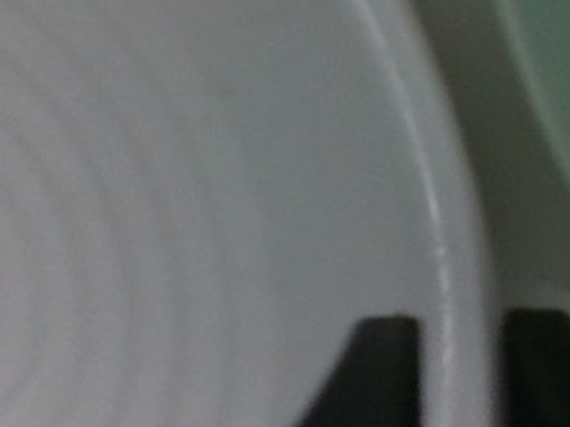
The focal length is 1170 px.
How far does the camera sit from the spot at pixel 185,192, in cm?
Estimated at 14.0 cm.

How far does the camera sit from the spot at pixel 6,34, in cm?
It's about 14.5 cm away.

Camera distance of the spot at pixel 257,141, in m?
0.134 m or so.

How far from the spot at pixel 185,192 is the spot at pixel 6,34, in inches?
That's roughly 1.2 in.

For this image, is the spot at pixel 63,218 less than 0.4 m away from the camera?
Yes

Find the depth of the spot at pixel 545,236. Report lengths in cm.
About 12.9 cm.

